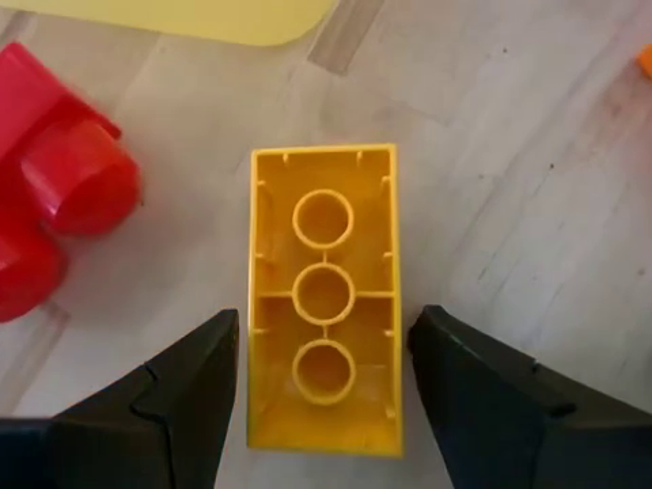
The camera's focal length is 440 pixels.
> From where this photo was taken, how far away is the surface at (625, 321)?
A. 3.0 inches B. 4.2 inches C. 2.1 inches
B.
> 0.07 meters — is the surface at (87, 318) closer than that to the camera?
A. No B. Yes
A.
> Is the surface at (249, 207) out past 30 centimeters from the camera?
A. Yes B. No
B.
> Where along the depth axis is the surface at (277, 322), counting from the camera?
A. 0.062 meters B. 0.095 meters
B.
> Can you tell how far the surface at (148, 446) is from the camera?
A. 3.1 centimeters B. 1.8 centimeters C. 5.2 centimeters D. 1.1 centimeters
C.
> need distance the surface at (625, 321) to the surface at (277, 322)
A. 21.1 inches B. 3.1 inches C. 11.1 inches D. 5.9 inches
B.
